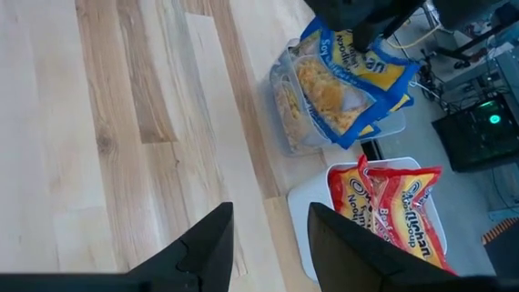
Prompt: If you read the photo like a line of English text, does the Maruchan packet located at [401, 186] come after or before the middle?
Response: After

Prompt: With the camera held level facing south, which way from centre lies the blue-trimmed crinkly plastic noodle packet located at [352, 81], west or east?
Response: West

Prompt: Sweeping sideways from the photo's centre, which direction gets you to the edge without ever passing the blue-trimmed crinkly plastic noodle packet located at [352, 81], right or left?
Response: Left

